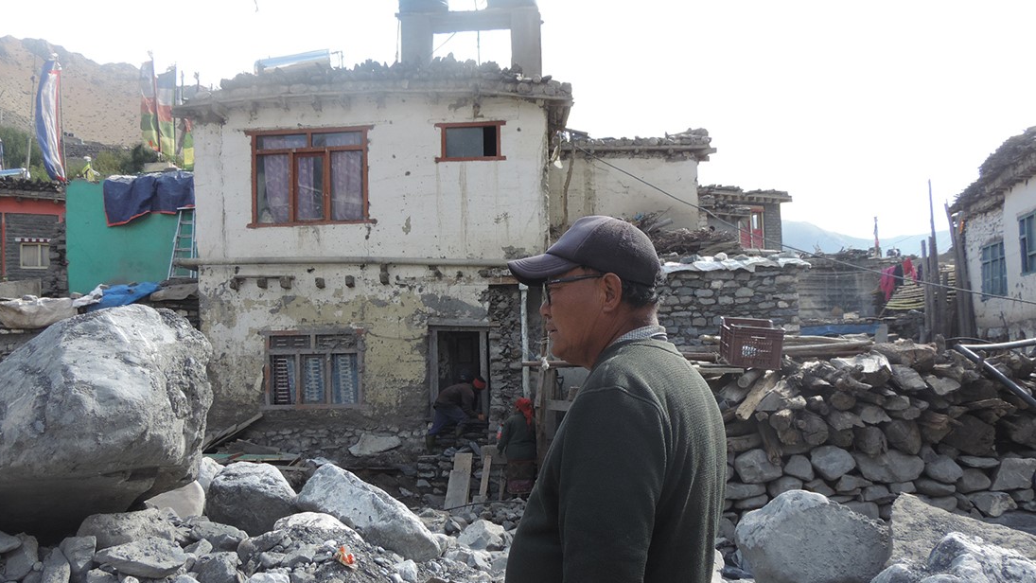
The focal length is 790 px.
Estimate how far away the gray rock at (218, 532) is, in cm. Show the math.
Edges: (190, 522), (247, 538)
Real size ≈ 38.7 cm
Size in pixels = √((247 − 190)² + (538 − 522)²) = 59 px
Depth = focal length × real size ÷ size in pixels = 790 × 38.7 ÷ 59 = 518.2 cm
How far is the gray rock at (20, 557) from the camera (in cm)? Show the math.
Edges: (34, 537), (6, 580)
Real size ≈ 29.2 cm
Size in pixels = √((34 − 6)² + (580 − 537)²) = 51 px
Depth = focal length × real size ÷ size in pixels = 790 × 29.2 ÷ 51 = 452.3 cm
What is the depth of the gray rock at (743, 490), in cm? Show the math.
Edges: (725, 489), (765, 492)
Real size ≈ 37.2 cm
Size in pixels = √((765 − 725)² + (492 − 489)²) = 40 px
Depth = focal length × real size ÷ size in pixels = 790 × 37.2 ÷ 40 = 734.7 cm
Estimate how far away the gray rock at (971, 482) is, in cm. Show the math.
Edges: (956, 483), (991, 483)
Real size ≈ 31.7 cm
Size in pixels = 991 − 956 = 35 px
Depth = focal length × real size ÷ size in pixels = 790 × 31.7 ÷ 35 = 715.5 cm
